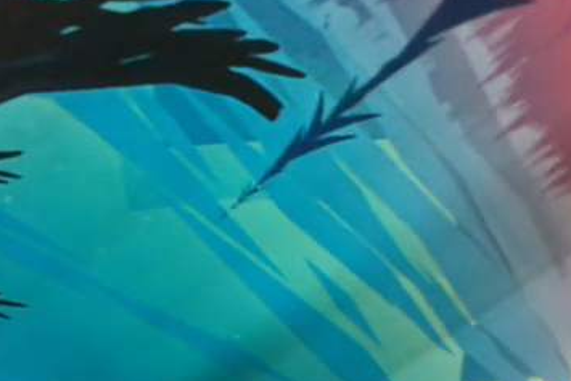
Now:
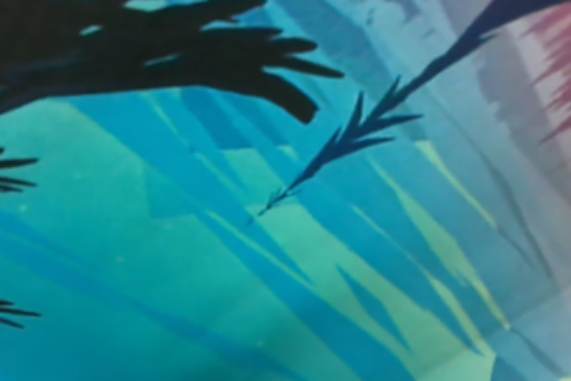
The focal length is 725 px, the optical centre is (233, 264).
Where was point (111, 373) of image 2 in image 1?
[93, 366]
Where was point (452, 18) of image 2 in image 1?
[402, 22]
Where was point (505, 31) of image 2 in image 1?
[452, 35]
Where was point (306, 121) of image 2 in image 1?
[272, 118]
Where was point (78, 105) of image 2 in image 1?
[59, 100]
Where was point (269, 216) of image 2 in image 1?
[241, 210]
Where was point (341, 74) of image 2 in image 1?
[303, 74]
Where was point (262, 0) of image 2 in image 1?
[226, 4]
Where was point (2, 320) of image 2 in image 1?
out of view
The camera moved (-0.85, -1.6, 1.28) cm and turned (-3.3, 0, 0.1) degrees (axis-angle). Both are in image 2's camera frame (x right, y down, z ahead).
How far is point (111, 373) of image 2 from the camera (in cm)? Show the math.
Match in image 1: (93, 366)
Lens distortion: small
Without the rotation = (93, 366) rotated by (3.3, 0, -0.1) degrees = (94, 324)
Shift in y = 324 - 373 = -49 px
Pixels from centre = 324 - 264 = 60 px
Depth = (focal length * move down - pixels from centre * move ahead) / shift = (725 * (-1.6) - 60 * 1.28) / (-49) = (-1160 - 76.8) / (-49) = -1236.8 / (-49) = 25.2 cm
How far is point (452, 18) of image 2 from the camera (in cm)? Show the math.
Match in image 1: (402, 22)
Lens distortion: small
Without the rotation = (402, 22) rotated by (3.3, 0, -0.1) degrees = (405, -26)
Shift in x = 405 - 452 = -47 px
Pixels from centre = 405 - 233 = 172 px
Depth = (focal length * move right - pixels from centre * move ahead) / shift = (725 * (-0.85) - 172 * 1.28) / (-47) = (-616.25 - 220.16) / (-47) = -836.41 / (-47) = 17.8 cm
